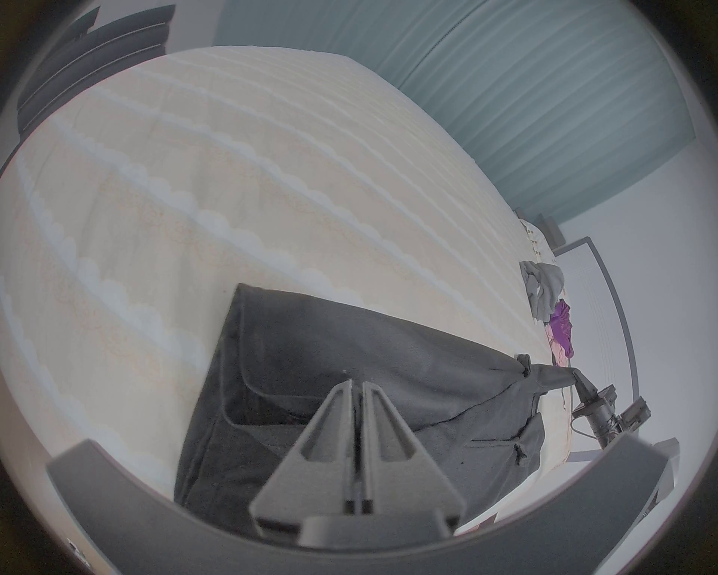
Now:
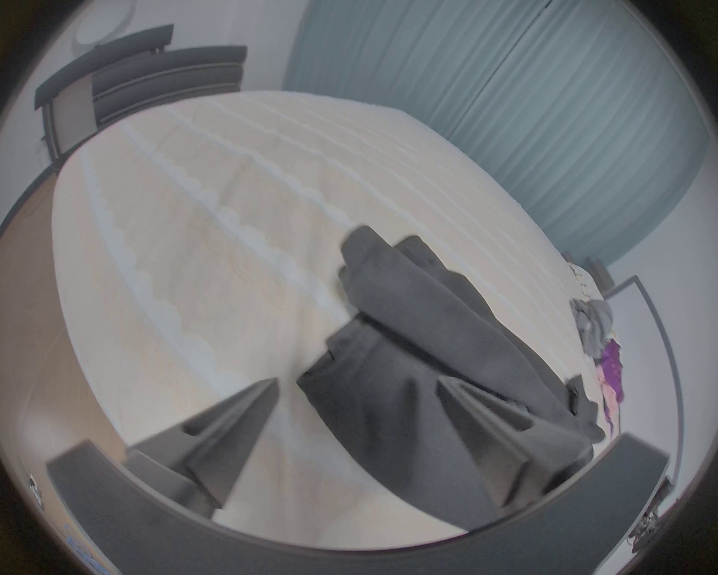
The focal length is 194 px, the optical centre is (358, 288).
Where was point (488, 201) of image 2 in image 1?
[437, 160]
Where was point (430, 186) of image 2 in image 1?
[362, 149]
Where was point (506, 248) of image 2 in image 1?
[453, 218]
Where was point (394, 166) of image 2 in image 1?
[313, 127]
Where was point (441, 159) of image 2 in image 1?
[384, 111]
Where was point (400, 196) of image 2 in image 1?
[313, 171]
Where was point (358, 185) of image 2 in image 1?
[252, 166]
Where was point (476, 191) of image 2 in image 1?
[423, 148]
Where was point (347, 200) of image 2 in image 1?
[230, 196]
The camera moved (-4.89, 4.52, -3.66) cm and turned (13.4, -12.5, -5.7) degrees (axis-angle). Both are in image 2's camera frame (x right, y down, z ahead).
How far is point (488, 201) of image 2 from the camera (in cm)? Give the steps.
Match in image 1: (437, 160)
Lens distortion: too large to triangulate
Depth by eye ≈ 44.3 cm
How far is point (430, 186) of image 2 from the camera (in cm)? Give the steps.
Match in image 1: (362, 149)
Lens distortion: too large to triangulate
Depth by eye ≈ 30.3 cm
